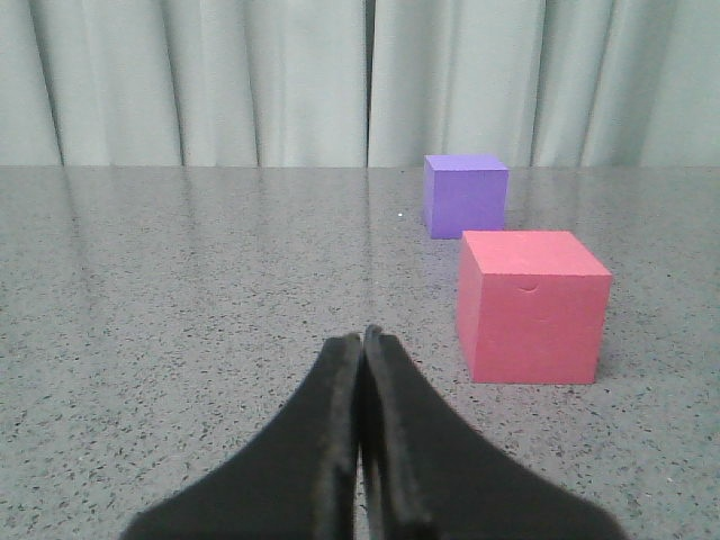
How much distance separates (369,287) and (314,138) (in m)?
0.39

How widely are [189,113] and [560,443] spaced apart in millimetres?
622

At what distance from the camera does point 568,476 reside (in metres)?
0.22

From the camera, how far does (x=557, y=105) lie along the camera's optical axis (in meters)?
0.70

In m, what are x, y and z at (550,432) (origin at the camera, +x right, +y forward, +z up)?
(0.083, 0.243, -0.082)

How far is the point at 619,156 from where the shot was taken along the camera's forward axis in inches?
28.68

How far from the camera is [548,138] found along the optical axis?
71.2 cm

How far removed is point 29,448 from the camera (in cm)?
23.6

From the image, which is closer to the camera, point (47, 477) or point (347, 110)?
point (47, 477)

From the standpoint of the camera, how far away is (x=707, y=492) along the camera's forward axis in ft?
0.70

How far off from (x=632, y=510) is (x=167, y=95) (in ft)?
2.18

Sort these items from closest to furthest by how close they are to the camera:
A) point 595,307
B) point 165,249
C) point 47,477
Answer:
point 47,477
point 595,307
point 165,249

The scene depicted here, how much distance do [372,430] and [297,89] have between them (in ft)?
2.15

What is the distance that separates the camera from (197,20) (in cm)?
67.6

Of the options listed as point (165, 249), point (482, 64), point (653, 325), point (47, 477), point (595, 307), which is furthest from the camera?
point (482, 64)

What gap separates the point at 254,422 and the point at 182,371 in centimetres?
6.1

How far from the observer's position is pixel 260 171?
70.7 cm

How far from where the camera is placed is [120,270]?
16.25 inches

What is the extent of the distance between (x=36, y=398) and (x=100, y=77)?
0.52 m

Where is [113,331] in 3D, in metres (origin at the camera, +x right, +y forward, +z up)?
(-0.146, 0.328, -0.051)

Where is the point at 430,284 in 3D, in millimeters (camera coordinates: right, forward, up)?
(49, 386, -27)

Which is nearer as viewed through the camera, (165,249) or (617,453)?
(617,453)

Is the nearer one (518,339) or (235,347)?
(518,339)
